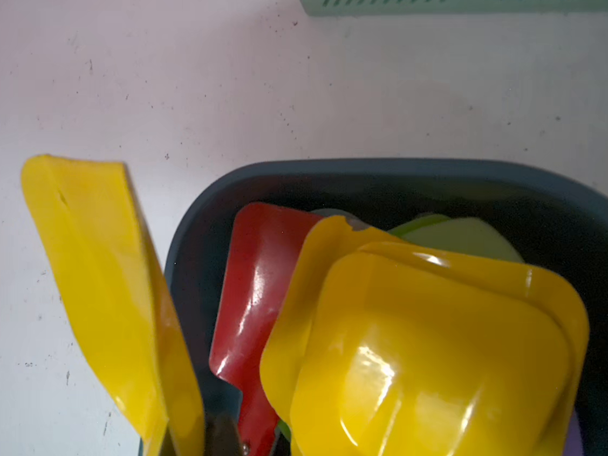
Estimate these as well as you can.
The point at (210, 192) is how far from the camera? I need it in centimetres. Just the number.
16.1
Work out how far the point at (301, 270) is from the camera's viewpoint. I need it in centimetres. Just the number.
15.3
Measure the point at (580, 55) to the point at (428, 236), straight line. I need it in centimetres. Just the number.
9.7
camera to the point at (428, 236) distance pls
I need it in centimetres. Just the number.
16.1
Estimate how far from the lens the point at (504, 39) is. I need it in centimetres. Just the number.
19.5
